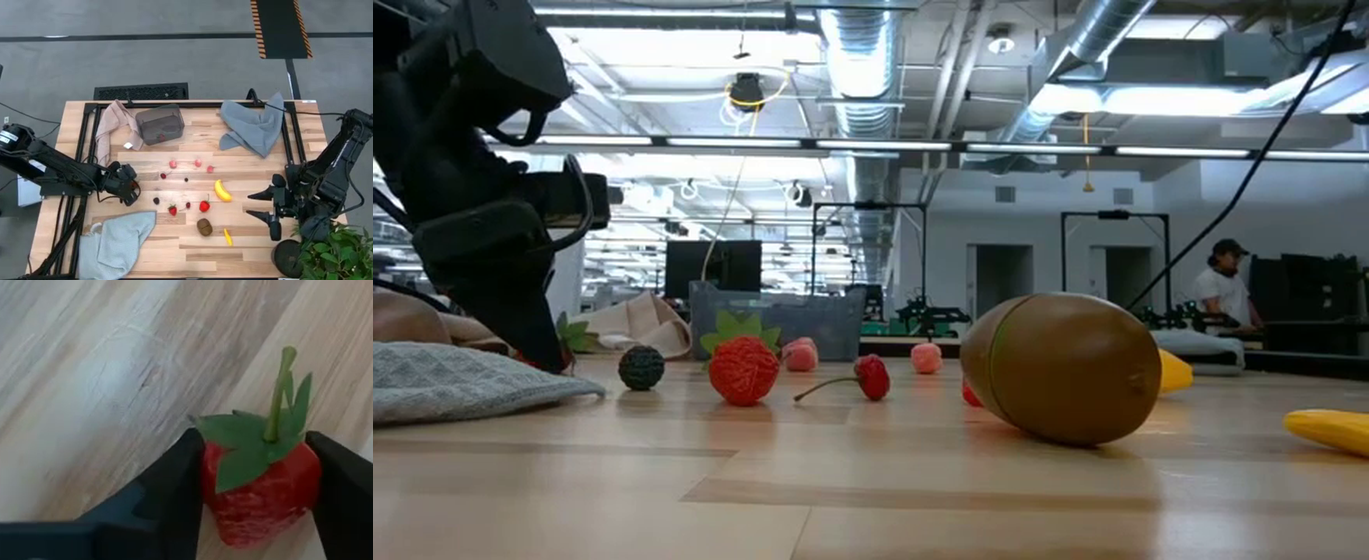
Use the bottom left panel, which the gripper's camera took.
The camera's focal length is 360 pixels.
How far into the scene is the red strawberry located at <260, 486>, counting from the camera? 8.2 cm.
